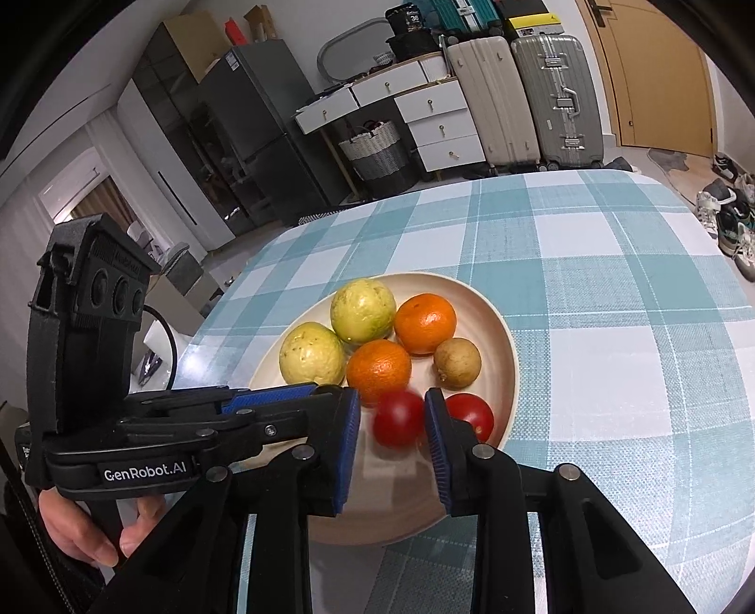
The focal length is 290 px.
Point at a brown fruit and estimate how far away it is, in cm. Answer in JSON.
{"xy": [458, 364], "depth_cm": 15.3}
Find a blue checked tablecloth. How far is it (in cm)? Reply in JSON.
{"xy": [613, 283], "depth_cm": 16.7}
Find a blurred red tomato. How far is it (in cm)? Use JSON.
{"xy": [399, 418], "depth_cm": 13.2}
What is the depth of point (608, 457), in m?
0.105
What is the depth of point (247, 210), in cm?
217.0
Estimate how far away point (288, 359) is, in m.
0.180
